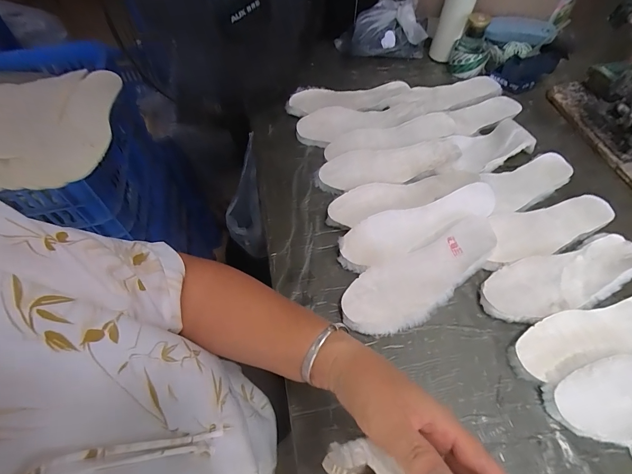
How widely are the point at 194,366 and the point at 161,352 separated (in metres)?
0.039

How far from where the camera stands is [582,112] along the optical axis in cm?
73.7

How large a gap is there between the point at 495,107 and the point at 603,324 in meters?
0.498

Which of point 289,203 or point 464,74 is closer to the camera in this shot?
point 289,203

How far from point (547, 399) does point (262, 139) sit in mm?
639

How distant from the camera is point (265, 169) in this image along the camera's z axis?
695mm

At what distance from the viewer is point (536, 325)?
0.463 metres

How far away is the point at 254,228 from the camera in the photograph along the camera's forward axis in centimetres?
85.8

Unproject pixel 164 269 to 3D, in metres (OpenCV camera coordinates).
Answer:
(-0.142, 0.030, 0.320)

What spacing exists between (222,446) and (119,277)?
0.163m

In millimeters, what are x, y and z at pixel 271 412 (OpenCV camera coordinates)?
(-61, 238, 465)

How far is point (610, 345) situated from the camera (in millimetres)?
448

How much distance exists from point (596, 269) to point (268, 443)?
1.734 ft

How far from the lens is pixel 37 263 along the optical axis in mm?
215

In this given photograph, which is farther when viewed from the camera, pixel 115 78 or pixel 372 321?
pixel 115 78

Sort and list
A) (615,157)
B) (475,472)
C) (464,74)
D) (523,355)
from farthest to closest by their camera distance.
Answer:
(464,74) → (615,157) → (523,355) → (475,472)

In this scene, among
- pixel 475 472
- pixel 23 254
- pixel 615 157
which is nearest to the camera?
pixel 23 254

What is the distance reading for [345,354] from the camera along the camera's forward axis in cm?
27.7

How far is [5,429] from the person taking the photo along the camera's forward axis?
17.2cm

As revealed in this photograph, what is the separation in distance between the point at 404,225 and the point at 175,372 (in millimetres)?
397

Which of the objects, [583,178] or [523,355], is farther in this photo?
[583,178]

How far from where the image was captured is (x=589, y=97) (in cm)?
76.0

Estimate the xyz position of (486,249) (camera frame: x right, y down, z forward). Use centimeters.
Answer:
(25.9, 1.9, 52.0)
